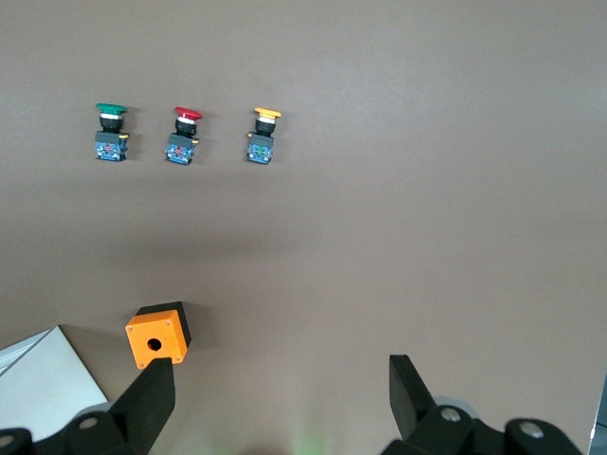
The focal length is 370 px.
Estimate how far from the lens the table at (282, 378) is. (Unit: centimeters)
66.8cm.
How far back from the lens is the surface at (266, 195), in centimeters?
About 58.1cm.
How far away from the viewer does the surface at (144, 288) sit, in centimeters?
60.7cm or so.
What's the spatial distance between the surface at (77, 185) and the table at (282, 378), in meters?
0.471m or so.
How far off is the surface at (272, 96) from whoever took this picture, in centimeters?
Approximately 54.4cm.
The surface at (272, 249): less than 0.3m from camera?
No.
